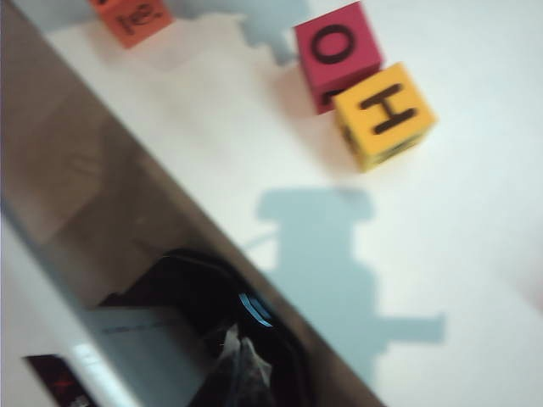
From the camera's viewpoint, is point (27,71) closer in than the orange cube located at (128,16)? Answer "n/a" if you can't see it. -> No.
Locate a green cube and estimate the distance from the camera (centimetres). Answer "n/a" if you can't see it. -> n/a
